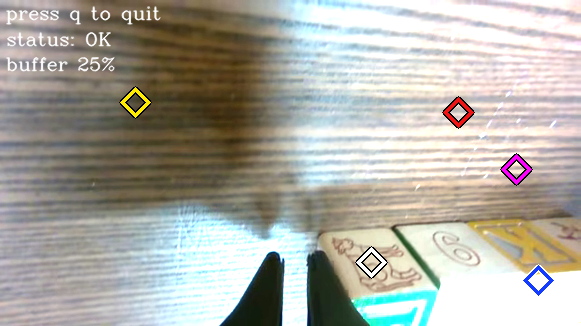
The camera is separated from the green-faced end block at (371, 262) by 4 in.
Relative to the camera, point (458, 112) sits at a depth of 4 in.
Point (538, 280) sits 4 in from the camera.
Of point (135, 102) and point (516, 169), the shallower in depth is point (135, 102).
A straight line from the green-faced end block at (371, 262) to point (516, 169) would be 3 in long.
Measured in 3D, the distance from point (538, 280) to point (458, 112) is 2 in.
